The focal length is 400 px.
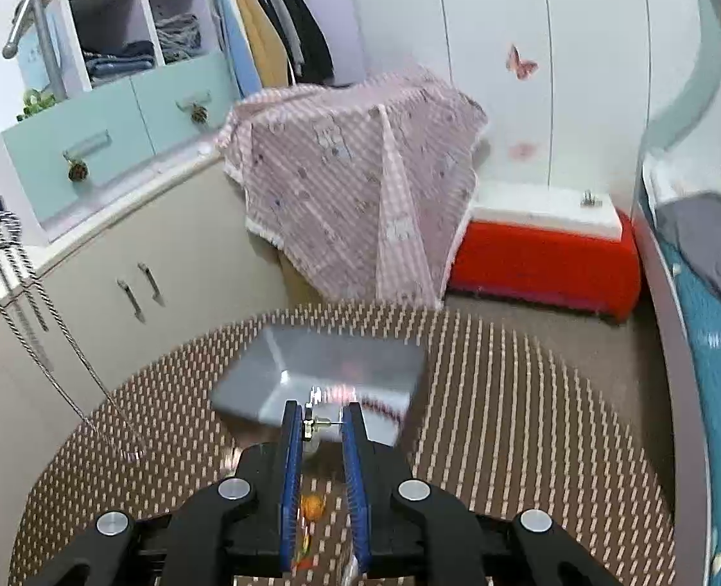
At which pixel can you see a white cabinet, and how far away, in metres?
(77, 309), 0.674 metres

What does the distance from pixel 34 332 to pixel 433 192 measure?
1.094 metres

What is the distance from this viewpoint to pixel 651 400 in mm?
997

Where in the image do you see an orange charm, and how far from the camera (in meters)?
(314,505), 0.254 meters

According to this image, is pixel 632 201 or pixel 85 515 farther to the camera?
pixel 632 201

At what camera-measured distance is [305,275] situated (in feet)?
3.951

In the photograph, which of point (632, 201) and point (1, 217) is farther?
point (632, 201)

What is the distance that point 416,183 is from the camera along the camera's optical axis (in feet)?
3.192

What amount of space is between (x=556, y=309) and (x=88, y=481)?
4.998 ft

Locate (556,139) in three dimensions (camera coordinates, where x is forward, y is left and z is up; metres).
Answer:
(1.324, -0.768, 0.596)

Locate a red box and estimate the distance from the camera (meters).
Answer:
(545, 270), 1.292 meters

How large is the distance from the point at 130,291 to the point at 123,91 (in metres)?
0.507

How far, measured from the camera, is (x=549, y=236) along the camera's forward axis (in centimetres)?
122.2

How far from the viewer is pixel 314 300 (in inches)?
50.95

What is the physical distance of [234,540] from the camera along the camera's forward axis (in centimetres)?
6.2

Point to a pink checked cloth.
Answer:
(359, 180)

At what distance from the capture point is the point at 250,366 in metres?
0.297

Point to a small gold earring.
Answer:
[314, 425]

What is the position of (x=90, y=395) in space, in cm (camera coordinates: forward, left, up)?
(71.3, 59.6, -22.4)

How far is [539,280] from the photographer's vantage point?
4.343 feet

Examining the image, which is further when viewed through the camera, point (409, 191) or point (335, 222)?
point (335, 222)

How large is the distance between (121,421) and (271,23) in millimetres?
1260

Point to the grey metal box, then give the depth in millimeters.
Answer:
(314, 373), 351 millimeters
